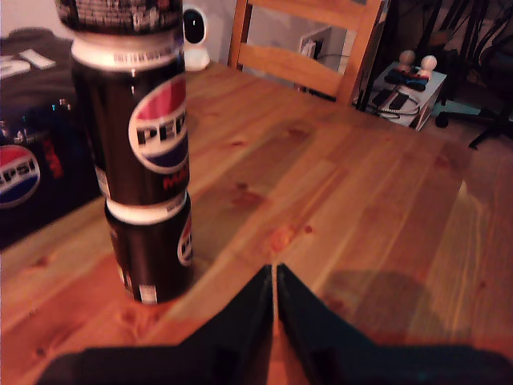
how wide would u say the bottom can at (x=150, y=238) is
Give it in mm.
59 mm
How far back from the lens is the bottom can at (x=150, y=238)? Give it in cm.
27.1 cm
